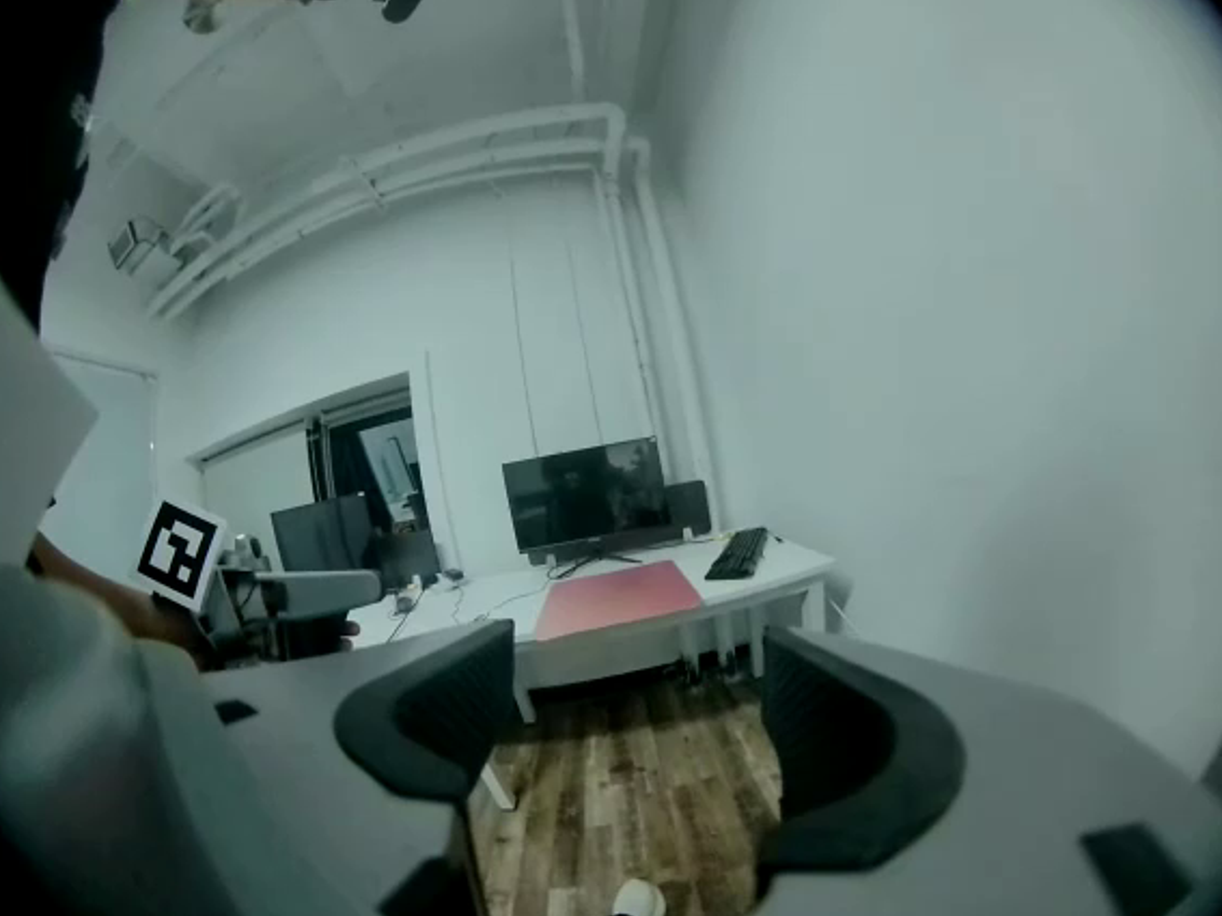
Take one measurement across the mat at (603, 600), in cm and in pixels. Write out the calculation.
True size ≈ 45.4 cm
Edge pixels: (541, 613), (689, 583)
Size in the image = √((689 - 541)² + (613 - 583)²) = 151 px
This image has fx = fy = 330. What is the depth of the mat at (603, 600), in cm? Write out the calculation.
Distance from the camera = focal length × true size / size in the image = 330 × 45.4 / 151 = 99.2 cm
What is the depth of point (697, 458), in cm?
148.6
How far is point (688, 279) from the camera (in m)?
1.55
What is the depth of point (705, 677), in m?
1.55
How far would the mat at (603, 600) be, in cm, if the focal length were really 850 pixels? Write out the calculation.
Distance from the camera = focal length × true size / size in the image = 850 × 45.4 / 151 = 255.6 cm
